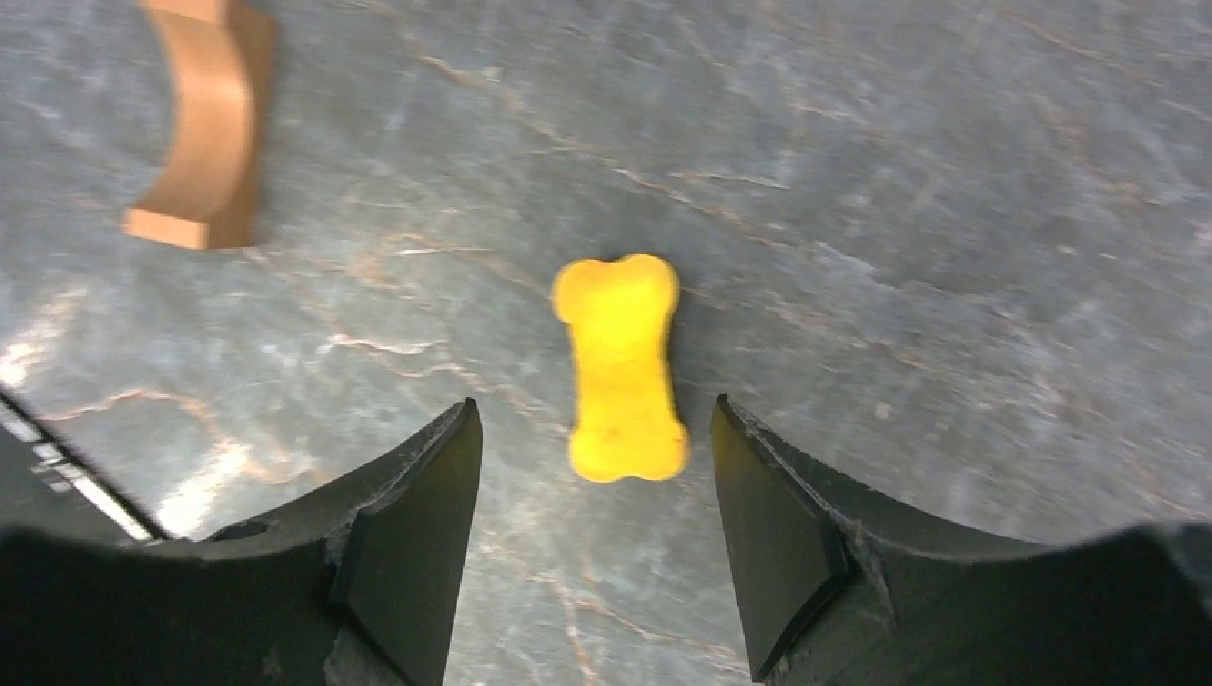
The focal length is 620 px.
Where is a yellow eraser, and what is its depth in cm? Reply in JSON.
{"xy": [612, 296], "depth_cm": 18.8}
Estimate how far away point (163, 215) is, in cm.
18.8
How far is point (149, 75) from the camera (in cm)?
20.4
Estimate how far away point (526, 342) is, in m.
0.212
